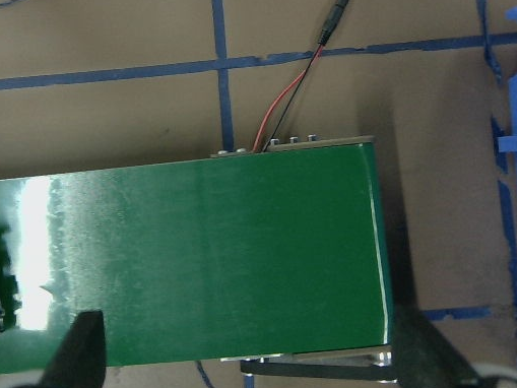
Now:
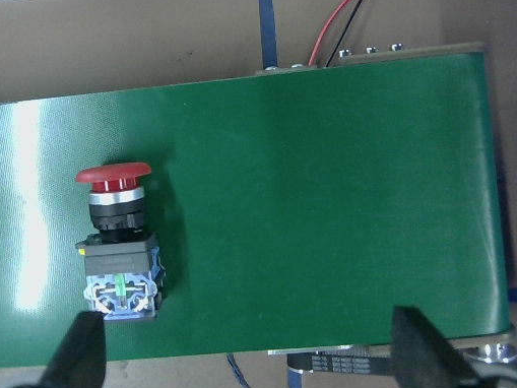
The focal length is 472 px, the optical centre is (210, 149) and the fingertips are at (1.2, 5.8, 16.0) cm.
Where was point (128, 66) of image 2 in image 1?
[120, 141]
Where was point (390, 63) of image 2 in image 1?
[305, 151]
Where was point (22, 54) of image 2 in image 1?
[39, 131]
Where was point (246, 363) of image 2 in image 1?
[210, 370]
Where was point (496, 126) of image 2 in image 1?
[394, 190]
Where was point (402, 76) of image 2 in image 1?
[314, 161]
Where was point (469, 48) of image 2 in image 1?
[364, 139]
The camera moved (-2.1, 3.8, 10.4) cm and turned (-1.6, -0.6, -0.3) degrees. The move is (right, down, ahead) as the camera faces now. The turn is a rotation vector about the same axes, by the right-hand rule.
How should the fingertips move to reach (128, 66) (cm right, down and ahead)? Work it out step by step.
Same point in image 1: (120, 141)
Lens distortion: small
With the camera's turn undone = (120, 141) rotated by (1.6, 0.6, 0.3) degrees = (125, 127)
Disparity in y = 127 - 66 = 61 px
Pixels from centre = 127 - 149 = -22 px
Depth = (focal length × move down - pixels from centre × move ahead) / disparity = (472 × 3.8 - (-22) × 10.4) / 61 = (1793.6 - (-228.8)) / 61 = 2022.4 / 61 = 33.2 cm
Right of the camera = (x - centre x) × depth / focal length = (128 - 210) × 33.2 / 472 = -5.8 cm
Down from the camera = (y - centre y) × depth / focal length = (66 - 149) × 33.2 / 472 = -5.8 cm
Offset = (right, down, depth) - fingertips = (-5.8, -5.8, 33.2) - (1.2, 5.8, 16.0) = (-7.0, -11.6, 17.2) cm
Between the fingers? no
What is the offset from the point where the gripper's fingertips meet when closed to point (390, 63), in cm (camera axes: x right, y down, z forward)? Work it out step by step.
Same point in image 1: (305, 151)
Lens distortion: small
With the camera's turn undone = (305, 151) rotated by (1.6, 0.6, 0.3) degrees = (310, 138)
Disparity in x = 310 - 390 = -80 px
Pixels from centre = 310 - 210 = 100 px
Depth = (focal length × move right - pixels from centre × move ahead) / disparity = (472 × (-2.1) - 100 × 10.4) / (-80) = (-991.2 - 1040) / (-80) = -2031.2 / (-80) = 25.4 cm
Right of the camera = (x - centre x) × depth / focal length = (390 - 210) × 25.4 / 472 = 9.7 cm
Down from the camera = (y - centre y) × depth / focal length = (63 - 149) × 25.4 / 472 = -4.6 cm
Offset = (right, down, depth) - fingertips = (9.7, -4.6, 25.4) - (1.2, 5.8, 16.0) = (8.5, -10.4, 9.4) cm
Between the fingers? no
